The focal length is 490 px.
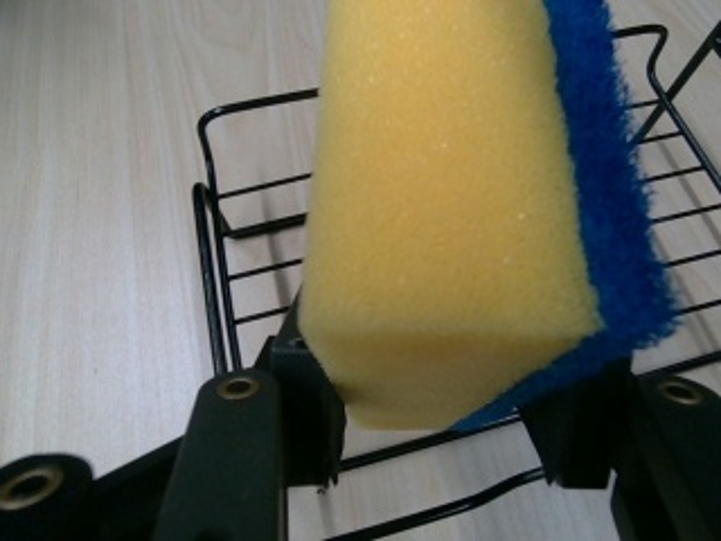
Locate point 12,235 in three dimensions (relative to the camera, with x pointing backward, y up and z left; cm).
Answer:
(-22.9, 1.6, 15.9)

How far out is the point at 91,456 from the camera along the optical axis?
187 mm

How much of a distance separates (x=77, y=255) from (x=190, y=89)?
10.4 centimetres

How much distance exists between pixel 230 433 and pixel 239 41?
26.5 cm

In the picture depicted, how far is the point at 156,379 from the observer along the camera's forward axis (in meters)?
0.198

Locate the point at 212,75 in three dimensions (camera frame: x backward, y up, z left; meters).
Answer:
(-0.266, 0.105, 0.079)

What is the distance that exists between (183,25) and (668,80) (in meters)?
0.272

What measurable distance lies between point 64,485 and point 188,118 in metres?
0.229

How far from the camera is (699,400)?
0.066 m

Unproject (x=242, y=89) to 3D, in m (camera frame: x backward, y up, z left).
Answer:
(-0.261, 0.096, 0.062)

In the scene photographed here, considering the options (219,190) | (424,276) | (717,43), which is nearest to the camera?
(424,276)

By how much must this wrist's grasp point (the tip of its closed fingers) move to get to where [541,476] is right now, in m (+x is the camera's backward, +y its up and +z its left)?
(-0.066, -0.070, -0.054)

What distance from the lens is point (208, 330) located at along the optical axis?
20.6 centimetres

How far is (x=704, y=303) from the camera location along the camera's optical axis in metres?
0.205

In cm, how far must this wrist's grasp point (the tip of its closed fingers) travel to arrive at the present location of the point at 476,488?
10.3

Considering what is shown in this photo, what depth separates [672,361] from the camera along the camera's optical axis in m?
0.196

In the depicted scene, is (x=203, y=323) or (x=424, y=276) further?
(x=203, y=323)

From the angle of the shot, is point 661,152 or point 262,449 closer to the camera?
point 262,449

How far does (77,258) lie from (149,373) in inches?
2.62

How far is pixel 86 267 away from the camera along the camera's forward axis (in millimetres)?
221

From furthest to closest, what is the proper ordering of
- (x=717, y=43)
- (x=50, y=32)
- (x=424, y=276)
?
(x=50, y=32), (x=717, y=43), (x=424, y=276)

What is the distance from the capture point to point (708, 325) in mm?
201

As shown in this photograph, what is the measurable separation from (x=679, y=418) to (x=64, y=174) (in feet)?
0.874

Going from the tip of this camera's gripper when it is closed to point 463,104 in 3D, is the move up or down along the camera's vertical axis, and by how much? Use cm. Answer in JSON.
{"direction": "up", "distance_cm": 2.5}

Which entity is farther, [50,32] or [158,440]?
[50,32]

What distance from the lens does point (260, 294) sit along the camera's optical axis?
21.2 centimetres

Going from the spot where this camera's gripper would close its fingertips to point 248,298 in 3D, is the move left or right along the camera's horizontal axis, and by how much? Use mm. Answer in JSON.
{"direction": "left", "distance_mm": 61}
